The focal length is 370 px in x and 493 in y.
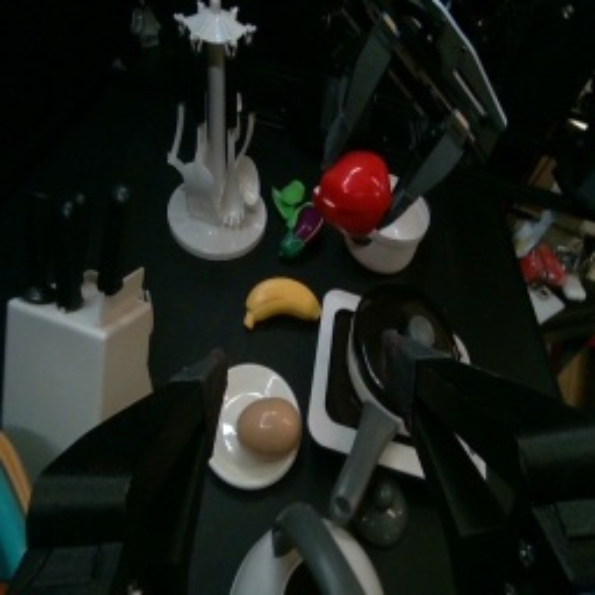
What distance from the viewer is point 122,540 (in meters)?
0.07

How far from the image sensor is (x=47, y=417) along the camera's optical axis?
25.1cm

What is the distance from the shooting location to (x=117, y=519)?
2.70 inches

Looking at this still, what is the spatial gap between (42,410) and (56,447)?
22mm

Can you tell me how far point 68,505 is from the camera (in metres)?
0.07

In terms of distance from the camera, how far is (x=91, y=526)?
0.07 meters

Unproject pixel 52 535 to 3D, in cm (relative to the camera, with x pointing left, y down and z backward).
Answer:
(4.7, 3.4, -6.8)

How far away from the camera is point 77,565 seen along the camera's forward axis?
0.07m

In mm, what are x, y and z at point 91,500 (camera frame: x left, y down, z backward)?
(40, 29, -69)

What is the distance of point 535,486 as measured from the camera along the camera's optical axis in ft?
0.23

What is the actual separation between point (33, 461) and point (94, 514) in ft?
0.81

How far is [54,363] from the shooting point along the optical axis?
0.24m

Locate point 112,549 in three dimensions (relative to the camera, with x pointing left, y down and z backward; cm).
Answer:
(3.5, 3.6, -6.9)

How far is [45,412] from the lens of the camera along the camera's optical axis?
0.25 meters
